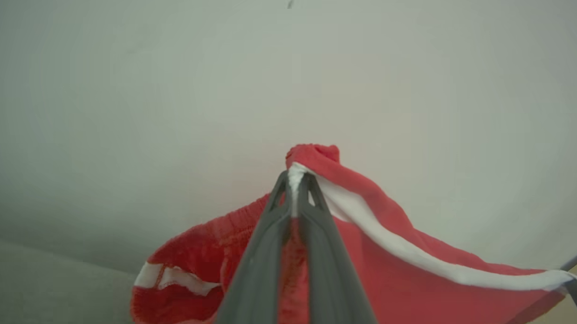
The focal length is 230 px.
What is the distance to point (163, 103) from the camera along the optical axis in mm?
250

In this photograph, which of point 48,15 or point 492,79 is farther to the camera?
point 492,79

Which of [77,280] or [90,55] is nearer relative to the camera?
[77,280]

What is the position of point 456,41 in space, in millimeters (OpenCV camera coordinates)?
(215, -155, 285)

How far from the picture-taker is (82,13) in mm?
194

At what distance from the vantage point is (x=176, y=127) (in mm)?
272

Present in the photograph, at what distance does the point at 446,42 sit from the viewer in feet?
0.926

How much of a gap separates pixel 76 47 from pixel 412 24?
348 millimetres

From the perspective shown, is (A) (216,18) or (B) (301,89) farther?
(B) (301,89)

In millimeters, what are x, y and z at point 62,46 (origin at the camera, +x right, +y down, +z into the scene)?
(-204, -105, 200)

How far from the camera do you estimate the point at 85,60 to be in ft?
0.686

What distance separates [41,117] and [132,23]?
0.463 feet

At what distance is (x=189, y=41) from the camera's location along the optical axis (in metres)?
0.223

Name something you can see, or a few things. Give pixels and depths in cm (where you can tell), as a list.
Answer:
- white band (366, 218)
- pale wall (179, 63): 22.9 cm
- garment (394, 277)

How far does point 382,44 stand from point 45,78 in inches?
13.70

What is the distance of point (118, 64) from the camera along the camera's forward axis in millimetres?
217

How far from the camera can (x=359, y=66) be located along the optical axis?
0.896 feet

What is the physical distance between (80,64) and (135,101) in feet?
0.174
